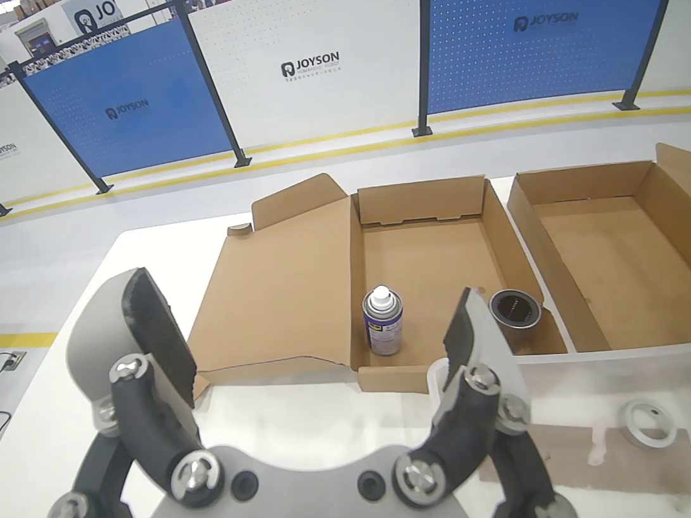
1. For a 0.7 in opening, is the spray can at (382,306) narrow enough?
no
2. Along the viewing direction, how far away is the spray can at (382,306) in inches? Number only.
12.7
